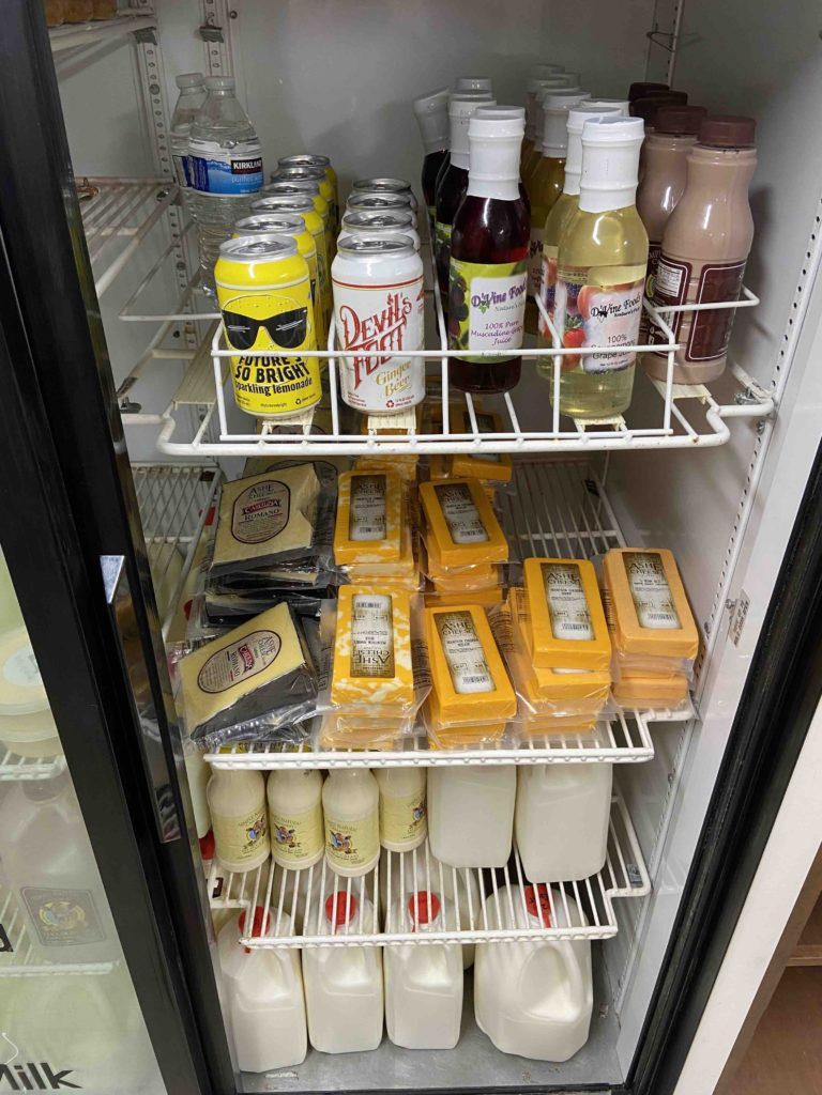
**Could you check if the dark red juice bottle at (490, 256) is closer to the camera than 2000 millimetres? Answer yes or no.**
Yes

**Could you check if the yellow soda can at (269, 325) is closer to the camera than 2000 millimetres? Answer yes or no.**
Yes

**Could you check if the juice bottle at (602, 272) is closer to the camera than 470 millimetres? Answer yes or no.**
No

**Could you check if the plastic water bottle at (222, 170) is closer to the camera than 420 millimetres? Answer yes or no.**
No

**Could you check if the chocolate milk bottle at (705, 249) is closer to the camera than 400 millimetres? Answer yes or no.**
No

